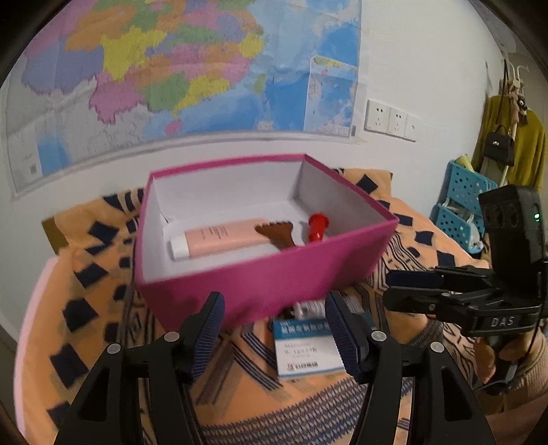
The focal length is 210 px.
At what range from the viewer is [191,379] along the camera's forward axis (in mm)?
61

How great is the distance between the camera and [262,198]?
41.9 cm

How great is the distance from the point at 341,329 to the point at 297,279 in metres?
0.122

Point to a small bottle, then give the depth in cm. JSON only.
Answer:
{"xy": [308, 306], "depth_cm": 23.0}

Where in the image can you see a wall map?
(171,68)

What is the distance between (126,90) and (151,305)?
0.389 m

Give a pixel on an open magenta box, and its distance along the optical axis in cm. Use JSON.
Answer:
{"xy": [260, 277], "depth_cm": 18.1}

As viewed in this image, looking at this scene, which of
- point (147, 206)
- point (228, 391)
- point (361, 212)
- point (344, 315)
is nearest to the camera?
point (344, 315)

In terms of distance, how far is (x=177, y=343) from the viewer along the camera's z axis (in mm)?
69

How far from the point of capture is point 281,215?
16.01 inches

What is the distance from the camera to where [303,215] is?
1.353 feet

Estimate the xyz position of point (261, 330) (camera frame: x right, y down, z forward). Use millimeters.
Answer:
(-15, 102, 225)

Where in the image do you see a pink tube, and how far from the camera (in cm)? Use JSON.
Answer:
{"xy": [223, 237], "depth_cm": 30.2}

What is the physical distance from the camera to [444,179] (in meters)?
0.709

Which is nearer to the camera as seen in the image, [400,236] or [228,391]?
[228,391]

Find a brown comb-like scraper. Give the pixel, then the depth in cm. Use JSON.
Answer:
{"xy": [275, 233], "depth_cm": 32.6}

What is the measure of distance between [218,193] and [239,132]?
137 mm

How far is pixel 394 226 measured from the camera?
23.8 centimetres

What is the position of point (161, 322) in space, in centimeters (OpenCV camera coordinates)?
(-10.6, 7.6, 16.7)

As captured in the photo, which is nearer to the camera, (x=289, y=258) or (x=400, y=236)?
(x=289, y=258)

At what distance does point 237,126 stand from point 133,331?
0.395 m

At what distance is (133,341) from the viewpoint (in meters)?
0.185
